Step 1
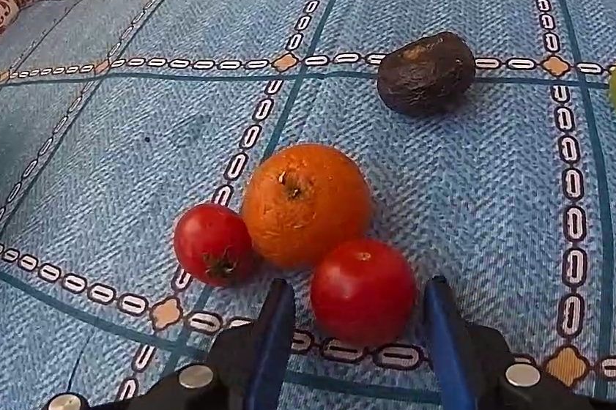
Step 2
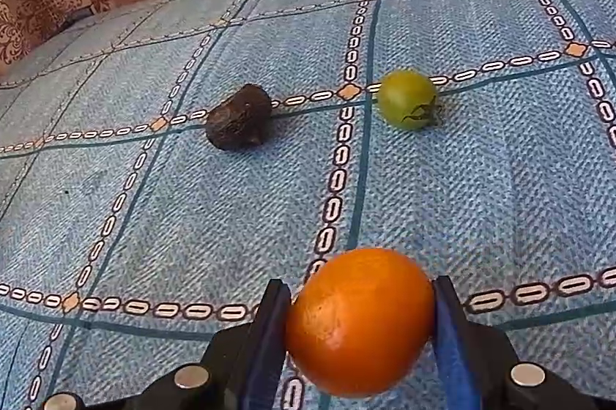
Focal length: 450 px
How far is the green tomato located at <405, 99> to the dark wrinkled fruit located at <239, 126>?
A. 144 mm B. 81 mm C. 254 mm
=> B. 81 mm
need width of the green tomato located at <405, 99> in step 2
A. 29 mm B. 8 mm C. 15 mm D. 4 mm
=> A. 29 mm
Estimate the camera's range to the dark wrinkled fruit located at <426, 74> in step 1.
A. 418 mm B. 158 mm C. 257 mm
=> B. 158 mm
